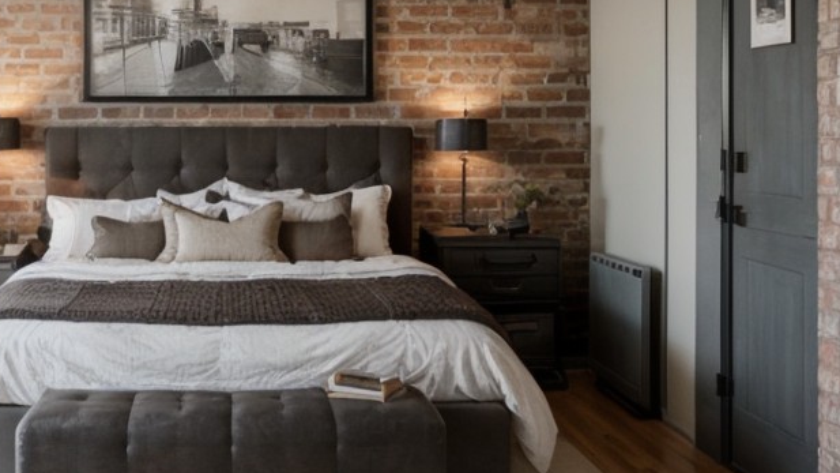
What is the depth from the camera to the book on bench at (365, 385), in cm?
368.6
